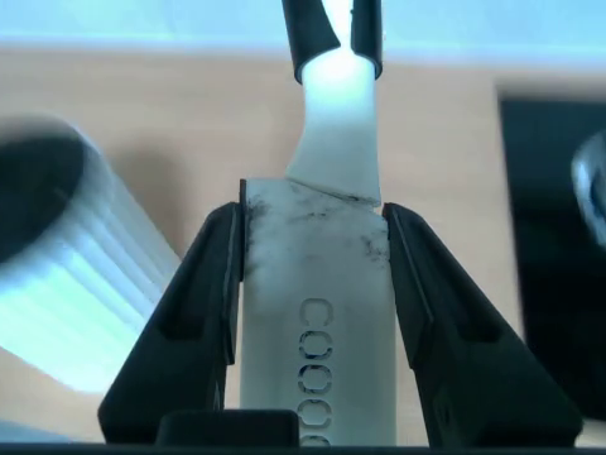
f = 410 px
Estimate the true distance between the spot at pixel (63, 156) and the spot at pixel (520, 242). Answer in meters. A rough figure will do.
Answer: Best guess: 0.47 m.
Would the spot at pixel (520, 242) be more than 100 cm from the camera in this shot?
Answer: no
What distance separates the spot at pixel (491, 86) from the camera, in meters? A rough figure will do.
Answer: 0.62 m, roughly.
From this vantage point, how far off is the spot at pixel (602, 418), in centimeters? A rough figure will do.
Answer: Maybe 37 cm.
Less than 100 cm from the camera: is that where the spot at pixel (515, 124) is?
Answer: yes
